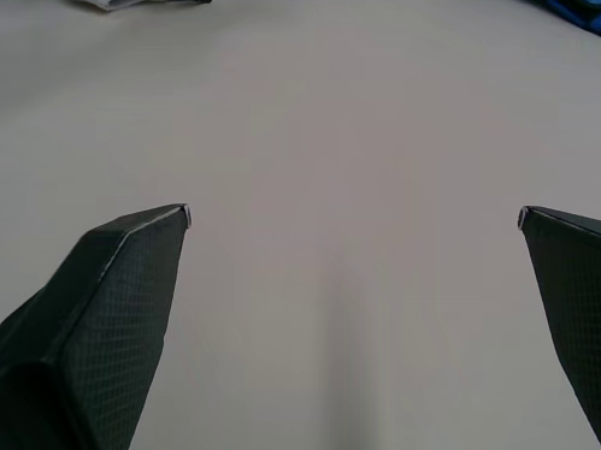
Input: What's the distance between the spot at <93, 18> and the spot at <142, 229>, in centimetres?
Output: about 36.0 cm
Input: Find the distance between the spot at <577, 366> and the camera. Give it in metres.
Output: about 0.078 m
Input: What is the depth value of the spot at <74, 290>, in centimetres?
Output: about 6.4 cm
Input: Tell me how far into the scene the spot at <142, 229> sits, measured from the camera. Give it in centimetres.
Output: about 7.9 cm
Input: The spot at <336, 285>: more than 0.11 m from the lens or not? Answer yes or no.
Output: yes
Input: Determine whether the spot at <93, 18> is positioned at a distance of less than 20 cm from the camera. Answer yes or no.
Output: no
